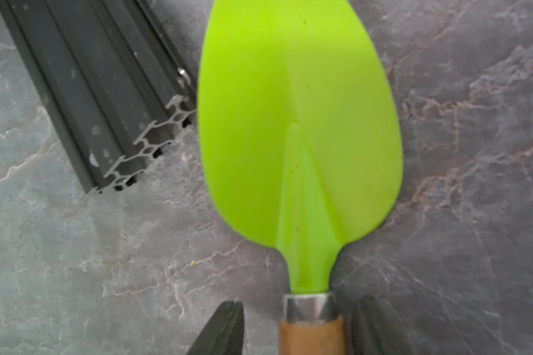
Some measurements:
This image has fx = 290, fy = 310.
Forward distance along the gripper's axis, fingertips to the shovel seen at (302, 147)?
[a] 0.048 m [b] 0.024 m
[b] 0.024 m
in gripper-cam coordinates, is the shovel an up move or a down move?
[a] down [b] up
[b] up
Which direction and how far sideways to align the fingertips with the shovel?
Right 0.001 m
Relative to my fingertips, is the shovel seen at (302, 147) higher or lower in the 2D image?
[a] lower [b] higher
[b] higher
